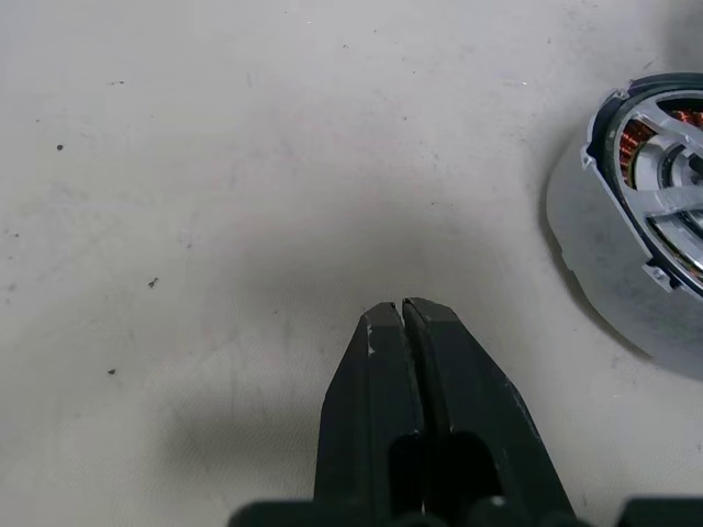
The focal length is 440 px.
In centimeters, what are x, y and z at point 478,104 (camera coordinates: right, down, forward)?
(4.3, -5.6, 15.0)

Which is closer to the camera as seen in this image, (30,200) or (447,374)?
(447,374)

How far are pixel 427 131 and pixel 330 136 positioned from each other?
32 mm

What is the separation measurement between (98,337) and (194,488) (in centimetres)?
4.2

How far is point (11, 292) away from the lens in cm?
10.6

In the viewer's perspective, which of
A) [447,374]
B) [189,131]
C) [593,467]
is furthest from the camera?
[189,131]

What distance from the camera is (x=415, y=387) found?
0.218 feet

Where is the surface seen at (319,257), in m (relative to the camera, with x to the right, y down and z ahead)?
(-0.009, -0.003, 0.118)

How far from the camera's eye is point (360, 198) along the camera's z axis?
0.420 ft

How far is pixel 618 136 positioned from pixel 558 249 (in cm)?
3.5

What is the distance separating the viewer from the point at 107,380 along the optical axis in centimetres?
10.0

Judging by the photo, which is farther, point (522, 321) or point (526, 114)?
point (526, 114)

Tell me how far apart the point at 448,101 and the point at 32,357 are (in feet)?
0.46

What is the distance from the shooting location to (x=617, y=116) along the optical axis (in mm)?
122

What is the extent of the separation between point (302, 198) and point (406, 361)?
7.0cm

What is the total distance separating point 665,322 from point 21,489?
0.15m

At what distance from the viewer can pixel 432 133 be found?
142mm

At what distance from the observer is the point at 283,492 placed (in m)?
0.09

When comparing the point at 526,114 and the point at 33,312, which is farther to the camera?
the point at 526,114

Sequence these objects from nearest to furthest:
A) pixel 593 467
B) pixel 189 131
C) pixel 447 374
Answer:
pixel 447 374
pixel 593 467
pixel 189 131

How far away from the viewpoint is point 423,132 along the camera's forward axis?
0.14 meters

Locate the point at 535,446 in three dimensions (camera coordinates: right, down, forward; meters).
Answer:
(0.025, 0.025, 0.061)

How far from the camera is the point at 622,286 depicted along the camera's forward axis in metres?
0.11
